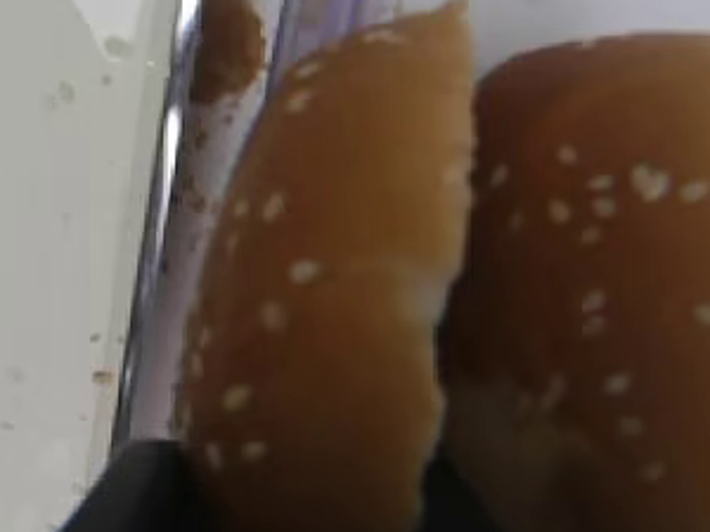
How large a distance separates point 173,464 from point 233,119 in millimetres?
89

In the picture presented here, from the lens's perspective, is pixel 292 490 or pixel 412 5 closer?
pixel 292 490

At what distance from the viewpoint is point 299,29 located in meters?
0.182

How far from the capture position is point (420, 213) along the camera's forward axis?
4.07 inches

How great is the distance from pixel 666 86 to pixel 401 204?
34 mm

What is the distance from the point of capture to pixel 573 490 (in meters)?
0.116

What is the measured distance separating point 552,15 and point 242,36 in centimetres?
4.8

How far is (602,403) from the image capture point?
11.4cm

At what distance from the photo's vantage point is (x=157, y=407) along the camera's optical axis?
210 mm

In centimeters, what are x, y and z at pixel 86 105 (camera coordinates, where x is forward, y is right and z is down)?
(18.7, -4.4, -2.6)

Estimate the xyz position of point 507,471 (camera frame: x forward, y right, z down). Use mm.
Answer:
(121, 16, 21)

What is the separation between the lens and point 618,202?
116 mm

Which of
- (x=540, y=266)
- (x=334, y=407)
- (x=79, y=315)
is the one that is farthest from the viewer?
(x=79, y=315)

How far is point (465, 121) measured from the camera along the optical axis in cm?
11.0

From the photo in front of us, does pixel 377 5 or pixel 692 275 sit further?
pixel 377 5

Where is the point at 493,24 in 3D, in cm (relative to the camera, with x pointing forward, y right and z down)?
(17.9, 2.1, -3.7)

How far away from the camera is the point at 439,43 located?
115 mm

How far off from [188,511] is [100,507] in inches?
0.44

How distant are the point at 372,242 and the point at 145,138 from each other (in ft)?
0.316

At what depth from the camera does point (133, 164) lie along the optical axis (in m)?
0.191

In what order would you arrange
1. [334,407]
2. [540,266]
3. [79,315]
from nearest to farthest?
1. [334,407]
2. [540,266]
3. [79,315]

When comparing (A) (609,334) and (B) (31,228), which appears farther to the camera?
(B) (31,228)
